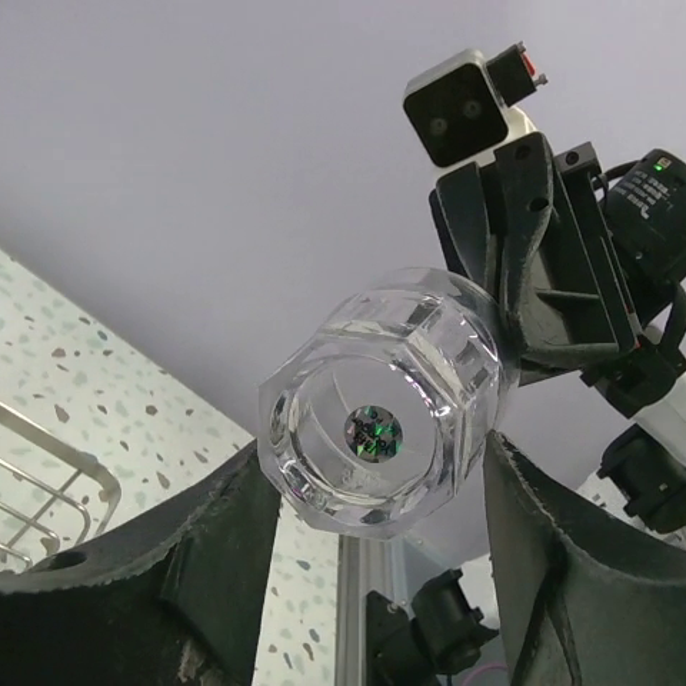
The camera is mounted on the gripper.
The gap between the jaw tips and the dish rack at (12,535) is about 43.3cm.
